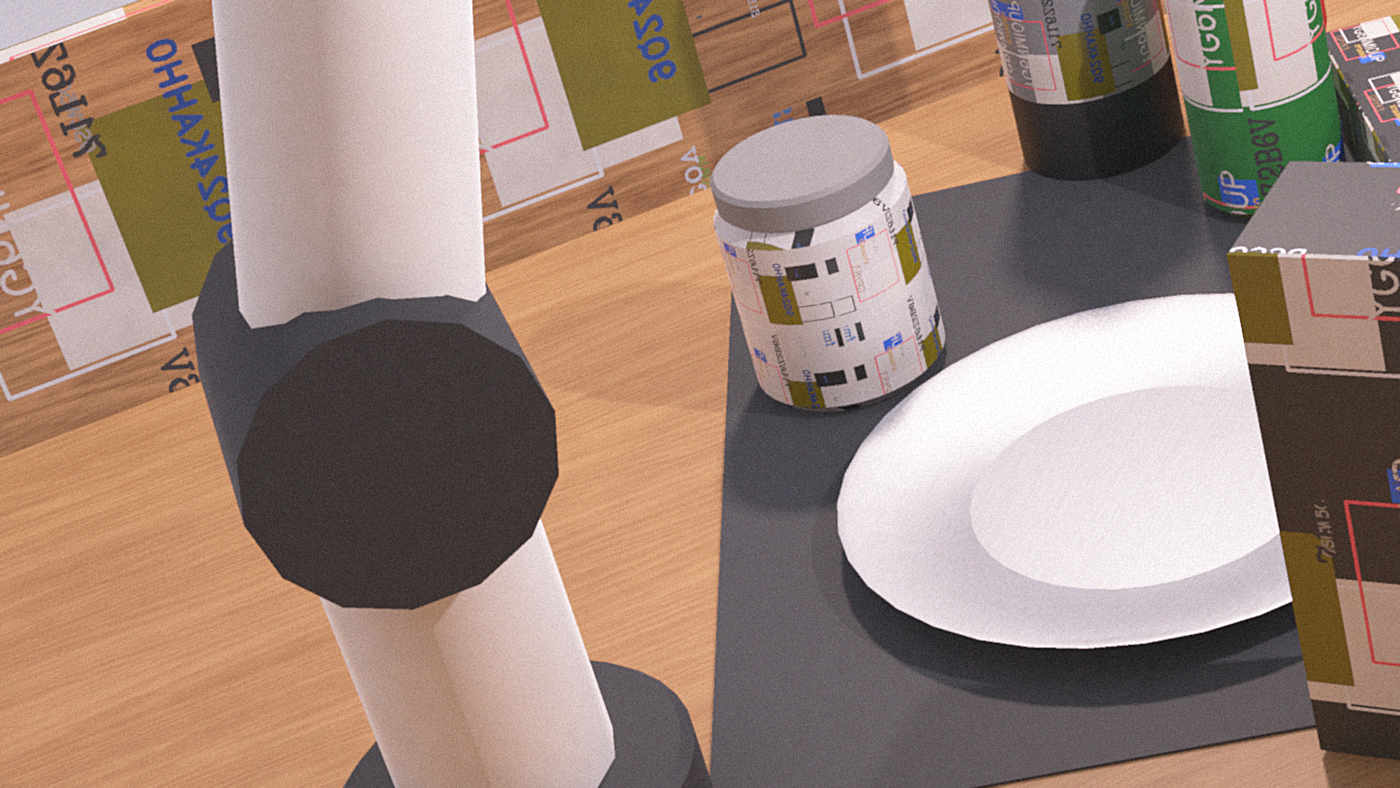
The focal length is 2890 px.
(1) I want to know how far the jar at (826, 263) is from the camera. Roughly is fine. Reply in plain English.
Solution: 116 cm.
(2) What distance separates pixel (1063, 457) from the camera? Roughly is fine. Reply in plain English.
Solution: Pixel (1063, 457) sits about 112 cm away.
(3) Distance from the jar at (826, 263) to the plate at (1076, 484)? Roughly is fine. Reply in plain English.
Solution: Roughly 14 cm in a straight line.
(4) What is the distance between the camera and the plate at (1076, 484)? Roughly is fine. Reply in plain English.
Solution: Approximately 110 cm.
